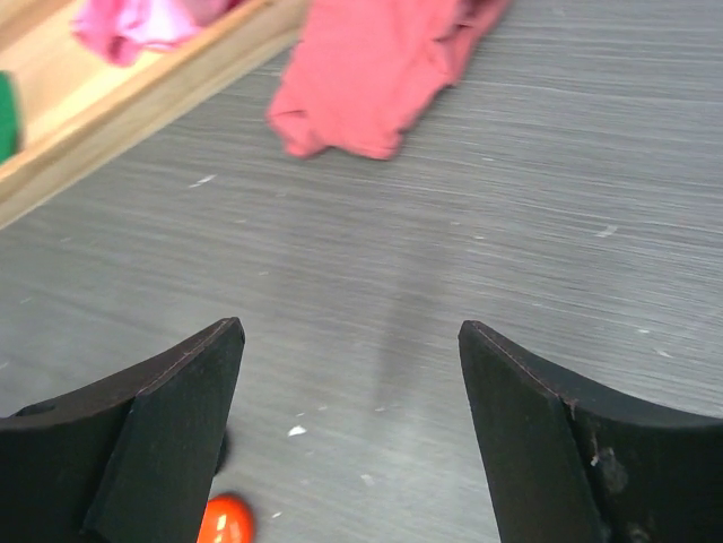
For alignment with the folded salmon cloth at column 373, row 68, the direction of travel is right.
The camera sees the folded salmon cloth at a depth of 348 millimetres.
